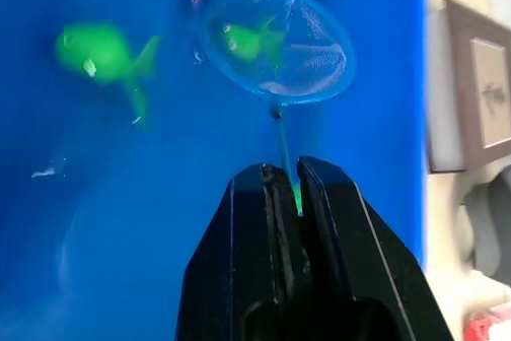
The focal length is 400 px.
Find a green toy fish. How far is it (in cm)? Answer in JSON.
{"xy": [92, 50], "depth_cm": 14.2}
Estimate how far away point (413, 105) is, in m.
0.205
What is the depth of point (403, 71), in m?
0.211
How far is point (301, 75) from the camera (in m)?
0.178
